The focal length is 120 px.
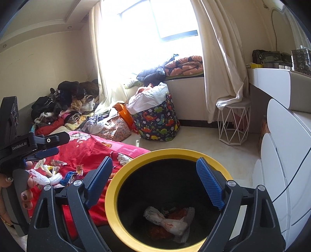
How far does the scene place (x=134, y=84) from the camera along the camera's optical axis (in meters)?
1.746

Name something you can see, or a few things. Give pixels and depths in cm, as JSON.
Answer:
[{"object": "bin", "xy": [111, 203], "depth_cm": 18.7}]

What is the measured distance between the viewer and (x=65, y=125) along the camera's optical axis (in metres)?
1.437

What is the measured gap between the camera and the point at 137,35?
6.521 ft

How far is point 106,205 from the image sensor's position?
17.9cm

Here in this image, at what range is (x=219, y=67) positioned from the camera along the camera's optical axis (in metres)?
0.923

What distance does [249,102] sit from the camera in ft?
2.637

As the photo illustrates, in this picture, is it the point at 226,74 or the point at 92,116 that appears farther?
the point at 92,116

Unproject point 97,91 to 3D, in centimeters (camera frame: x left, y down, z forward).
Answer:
(96.8, -61.2, 180.3)

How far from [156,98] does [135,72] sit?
1.163 m

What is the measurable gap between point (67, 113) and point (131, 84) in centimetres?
112.4

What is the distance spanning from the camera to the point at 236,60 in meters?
0.751

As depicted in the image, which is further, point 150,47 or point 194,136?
point 150,47

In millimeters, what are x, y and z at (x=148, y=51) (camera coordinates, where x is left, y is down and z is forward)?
(125, -1523, 2044)

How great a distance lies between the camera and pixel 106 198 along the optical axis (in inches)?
7.62

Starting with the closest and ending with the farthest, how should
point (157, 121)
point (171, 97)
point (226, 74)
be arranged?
point (226, 74)
point (157, 121)
point (171, 97)

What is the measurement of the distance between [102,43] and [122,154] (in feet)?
6.540

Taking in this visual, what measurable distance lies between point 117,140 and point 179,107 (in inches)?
36.49
